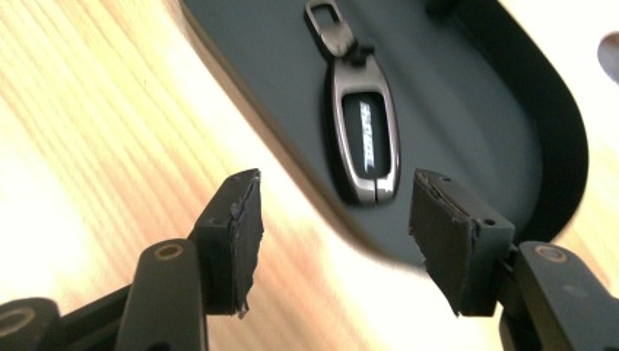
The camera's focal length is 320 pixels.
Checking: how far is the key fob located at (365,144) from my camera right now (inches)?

7.3 in

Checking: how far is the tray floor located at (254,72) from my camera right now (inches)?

7.7 in

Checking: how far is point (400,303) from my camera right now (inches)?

7.0 in

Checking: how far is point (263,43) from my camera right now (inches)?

7.9 in

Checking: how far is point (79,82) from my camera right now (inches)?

7.2 in

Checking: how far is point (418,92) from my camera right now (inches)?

8.0 in

